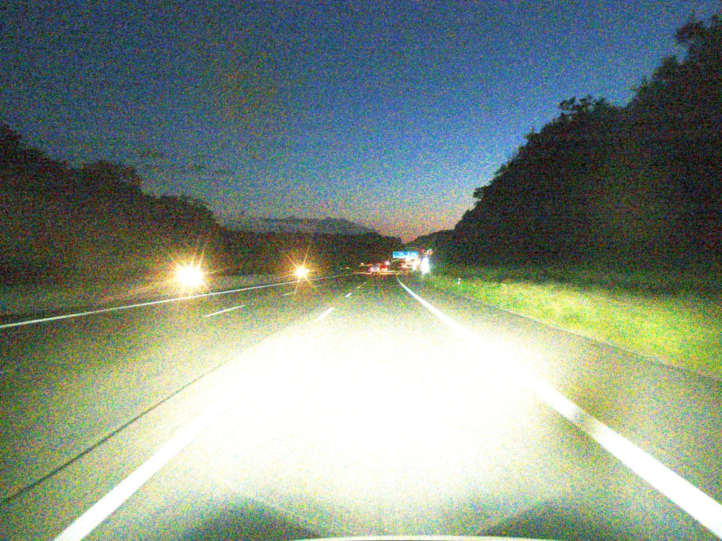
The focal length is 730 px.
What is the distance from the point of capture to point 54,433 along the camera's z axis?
22.4 ft

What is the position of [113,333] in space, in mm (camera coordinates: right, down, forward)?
(-5544, 1349, 16611)

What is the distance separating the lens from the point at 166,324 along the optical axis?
19.5 m

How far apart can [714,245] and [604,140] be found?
2174 inches

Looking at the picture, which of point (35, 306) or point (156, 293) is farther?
point (156, 293)

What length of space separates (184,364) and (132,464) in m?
5.87

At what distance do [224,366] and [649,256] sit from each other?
797 inches

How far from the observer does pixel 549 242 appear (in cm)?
5547

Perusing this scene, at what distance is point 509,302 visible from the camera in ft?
97.5

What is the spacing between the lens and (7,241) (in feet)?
206

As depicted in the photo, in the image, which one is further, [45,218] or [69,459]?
[45,218]

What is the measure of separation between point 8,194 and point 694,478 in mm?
66503

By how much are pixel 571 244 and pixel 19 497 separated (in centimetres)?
4708

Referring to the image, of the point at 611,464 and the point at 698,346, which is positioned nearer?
the point at 611,464

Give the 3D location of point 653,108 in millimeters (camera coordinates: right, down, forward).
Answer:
(23732, -12539, 57927)

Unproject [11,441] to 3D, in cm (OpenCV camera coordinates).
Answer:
(-304, 142, 651)

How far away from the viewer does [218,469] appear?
570cm

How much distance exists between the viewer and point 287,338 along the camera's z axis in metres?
16.0

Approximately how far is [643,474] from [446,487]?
1588 mm

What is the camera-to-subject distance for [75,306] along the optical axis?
26.7 m

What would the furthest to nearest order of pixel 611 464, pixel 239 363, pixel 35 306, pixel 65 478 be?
1. pixel 35 306
2. pixel 239 363
3. pixel 611 464
4. pixel 65 478

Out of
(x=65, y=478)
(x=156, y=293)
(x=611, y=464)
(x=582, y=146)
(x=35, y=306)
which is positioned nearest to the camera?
(x=65, y=478)

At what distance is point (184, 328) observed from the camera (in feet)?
59.4
